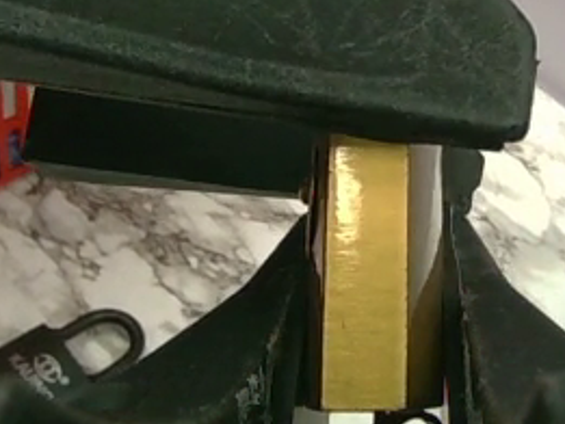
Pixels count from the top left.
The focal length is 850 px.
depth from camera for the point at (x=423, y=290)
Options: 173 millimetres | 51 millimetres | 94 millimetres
94 millimetres
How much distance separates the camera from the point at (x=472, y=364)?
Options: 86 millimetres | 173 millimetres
86 millimetres
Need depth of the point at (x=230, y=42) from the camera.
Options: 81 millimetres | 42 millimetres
81 millimetres
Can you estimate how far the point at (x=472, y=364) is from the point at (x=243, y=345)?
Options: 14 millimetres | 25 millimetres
25 millimetres
